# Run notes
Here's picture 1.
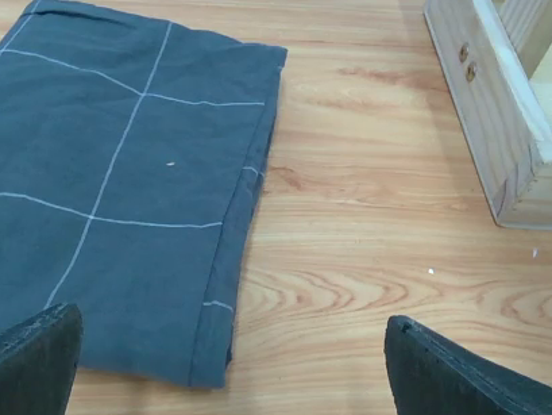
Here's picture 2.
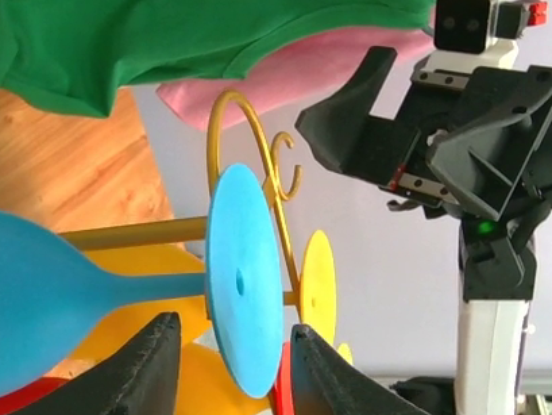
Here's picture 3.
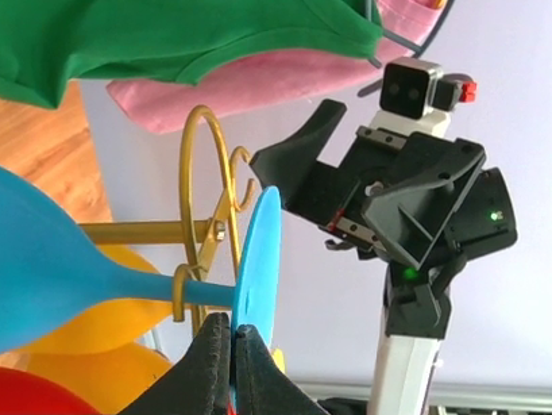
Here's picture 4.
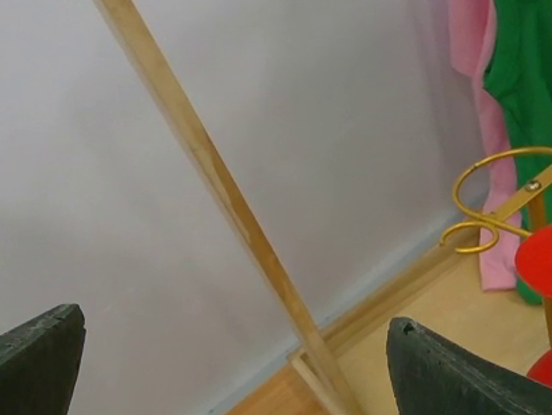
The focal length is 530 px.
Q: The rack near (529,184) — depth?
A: Approx. 13.8 inches.
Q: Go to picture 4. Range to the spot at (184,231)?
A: Approx. 26.5 inches.
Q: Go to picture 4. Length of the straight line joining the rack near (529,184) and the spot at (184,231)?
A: Approx. 16.9 inches.
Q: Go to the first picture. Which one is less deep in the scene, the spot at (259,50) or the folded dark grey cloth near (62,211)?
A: The folded dark grey cloth near (62,211).
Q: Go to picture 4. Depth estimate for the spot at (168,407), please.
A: Approx. 29.1 inches.
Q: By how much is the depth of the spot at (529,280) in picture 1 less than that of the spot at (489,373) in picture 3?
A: 26.5 inches.
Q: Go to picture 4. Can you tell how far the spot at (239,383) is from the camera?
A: Approx. 30.9 inches.
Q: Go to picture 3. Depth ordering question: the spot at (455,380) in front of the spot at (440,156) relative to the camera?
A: No.
